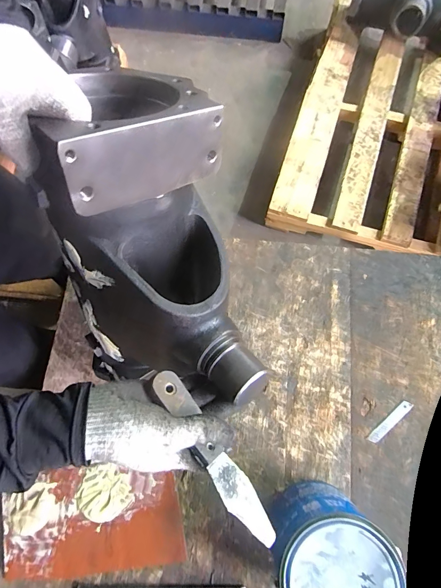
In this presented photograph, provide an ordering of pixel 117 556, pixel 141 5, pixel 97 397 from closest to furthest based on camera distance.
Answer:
pixel 97 397
pixel 117 556
pixel 141 5

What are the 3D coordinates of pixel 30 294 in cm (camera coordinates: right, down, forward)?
(-64.3, 0.1, 115.4)

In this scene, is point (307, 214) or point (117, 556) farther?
point (307, 214)

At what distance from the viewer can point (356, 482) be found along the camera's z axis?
596mm

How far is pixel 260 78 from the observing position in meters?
1.450

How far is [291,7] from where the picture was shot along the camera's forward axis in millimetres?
1636

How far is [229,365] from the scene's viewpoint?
345 mm

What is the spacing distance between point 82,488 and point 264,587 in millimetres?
348

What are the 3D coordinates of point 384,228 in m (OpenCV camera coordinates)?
(0.536, -0.214, 1.114)

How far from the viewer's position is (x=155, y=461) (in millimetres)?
290

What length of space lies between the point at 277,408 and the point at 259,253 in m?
0.309

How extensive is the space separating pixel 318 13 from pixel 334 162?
814 mm

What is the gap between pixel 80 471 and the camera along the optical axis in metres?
0.611

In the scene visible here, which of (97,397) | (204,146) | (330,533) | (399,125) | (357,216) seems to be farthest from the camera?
(399,125)

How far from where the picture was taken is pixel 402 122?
1.241 meters

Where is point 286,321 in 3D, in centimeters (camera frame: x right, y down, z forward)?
(13.0, 5.4, 67.3)

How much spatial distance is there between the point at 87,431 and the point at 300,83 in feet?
5.306

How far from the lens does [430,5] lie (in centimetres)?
111.3

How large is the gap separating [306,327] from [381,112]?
98.6 centimetres

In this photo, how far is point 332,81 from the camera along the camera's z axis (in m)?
1.278

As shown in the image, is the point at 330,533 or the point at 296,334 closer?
the point at 330,533

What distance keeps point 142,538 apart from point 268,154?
129.1 cm

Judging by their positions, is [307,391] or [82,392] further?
[307,391]
